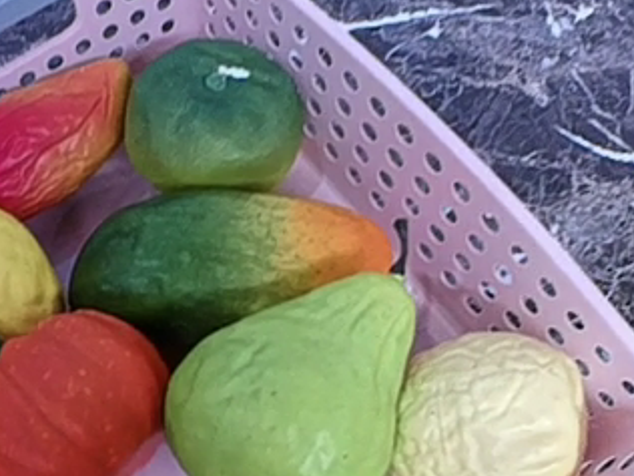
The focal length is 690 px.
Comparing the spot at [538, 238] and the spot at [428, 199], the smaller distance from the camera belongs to the spot at [538, 238].
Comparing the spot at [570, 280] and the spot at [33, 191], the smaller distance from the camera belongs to the spot at [570, 280].
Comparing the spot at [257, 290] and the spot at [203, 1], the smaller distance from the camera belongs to the spot at [257, 290].
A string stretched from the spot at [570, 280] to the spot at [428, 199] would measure 2.6 inches.
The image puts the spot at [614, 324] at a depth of 8.3 inches.
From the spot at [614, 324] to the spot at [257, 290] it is 4.7 inches.
